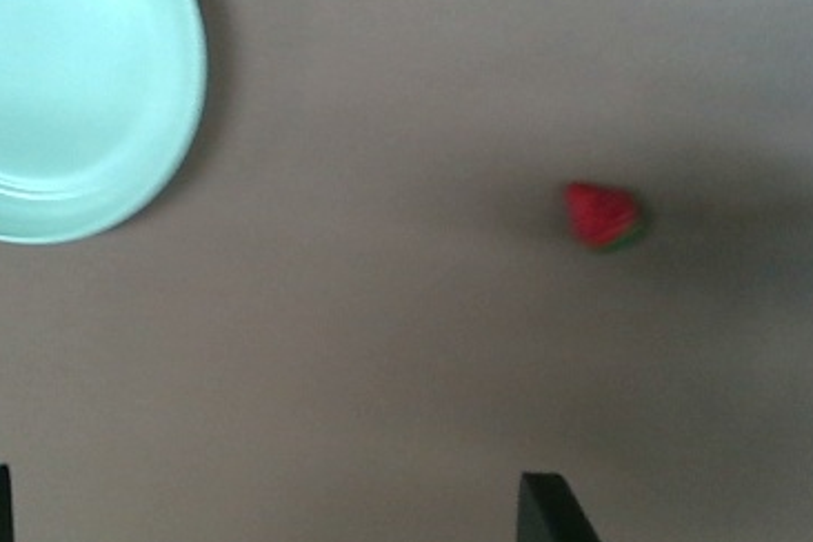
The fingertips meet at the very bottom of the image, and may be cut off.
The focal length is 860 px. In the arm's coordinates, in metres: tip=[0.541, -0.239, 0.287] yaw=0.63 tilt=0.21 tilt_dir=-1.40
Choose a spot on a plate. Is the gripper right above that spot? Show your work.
Plate: pixel (9, 38)
Going straight down, the gripper lands at: (352, 158)
Gap right in the picture ≈ -0.175 m
Gap up in the picture ≈ 0.064 m
Picture right, in the arm's axes = (cos(yaw), sin(yaw)) = (cos(0.63), sin(0.63)) = (0.808, 0.589)
Picture up, in the arm's axes = (-sin(yaw), cos(yaw)) = (-0.589, 0.808)
Move = gap right × picture right + gap up × picture up = -0.175 × (0.808, 0.589) + 0.064 × (-0.589, 0.808) = (-0.179, -0.051) m
New position = tip + move = (0.541, -0.239) + (-0.179, -0.051) = (0.362, -0.290) m
Length of the move = √((-0.179)² + (-0.051)²) = 0.186 m
Lined up (within 0.02 m)? 0.186 ≥ 0.02, so no
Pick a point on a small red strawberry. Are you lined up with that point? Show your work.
Small red strawberry: pixel (607, 216)
Going straight down, the gripper lands at: (352, 158)
Gap right in the picture ≈ 0.125 m
Gap up in the picture ≈ -0.024 m
Picture right, in the arm's axes = (cos(yaw), sin(yaw)) = (cos(0.63), sin(0.63)) = (0.808, 0.589)
Picture up, in the arm's axes = (-sin(yaw), cos(yaw)) = (-0.589, 0.808)
Move = gap right × picture right + gap up × picture up = 0.125 × (0.808, 0.589) + (-0.024) × (-0.589, 0.808) = (0.115, 0.054) m
New position = tip + move = (0.541, -0.239) + (0.115, 0.054) = (0.656, -0.185) m
Length of the move = √(0.115² + 0.054²) = 0.127 m
Lined up (within 0.02 m)? 0.127 ≥ 0.02, so no
